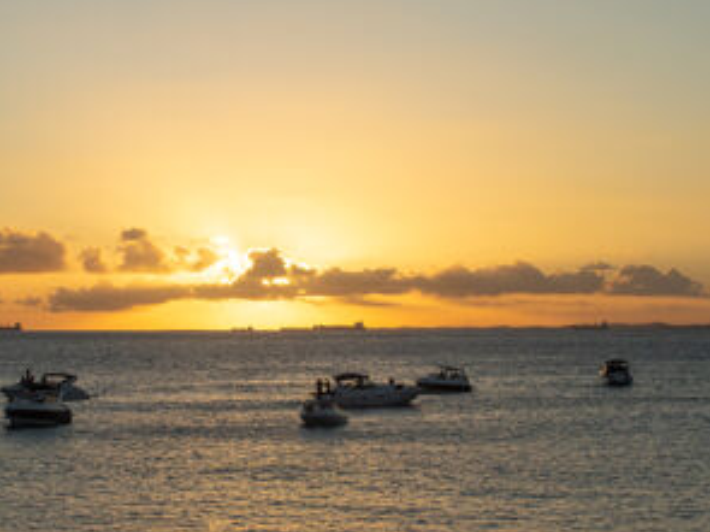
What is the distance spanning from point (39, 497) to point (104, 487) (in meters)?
5.53

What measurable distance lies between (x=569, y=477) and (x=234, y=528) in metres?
24.6

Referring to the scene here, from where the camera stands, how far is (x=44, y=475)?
69017 mm

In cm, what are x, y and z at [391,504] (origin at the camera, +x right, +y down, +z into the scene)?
(168, 1144, 5809)

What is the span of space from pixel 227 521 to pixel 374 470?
20615 millimetres

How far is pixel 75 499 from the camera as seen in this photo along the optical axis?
59223 mm

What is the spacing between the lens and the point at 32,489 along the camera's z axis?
205 ft

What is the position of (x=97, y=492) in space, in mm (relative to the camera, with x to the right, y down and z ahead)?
(-13591, 12002, 62475)

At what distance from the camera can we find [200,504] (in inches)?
2294

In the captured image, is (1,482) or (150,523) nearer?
(150,523)

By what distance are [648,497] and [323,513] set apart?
55.8ft

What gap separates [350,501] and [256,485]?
8.67 m

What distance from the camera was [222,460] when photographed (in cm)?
7854

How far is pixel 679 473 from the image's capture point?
71631 millimetres

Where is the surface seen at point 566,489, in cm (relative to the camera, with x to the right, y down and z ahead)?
(1080, 1158, 6357)

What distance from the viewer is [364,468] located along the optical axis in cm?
7389

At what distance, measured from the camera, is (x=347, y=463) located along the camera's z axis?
252ft

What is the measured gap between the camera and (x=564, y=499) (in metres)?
59.9

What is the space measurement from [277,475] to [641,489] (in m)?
20.2
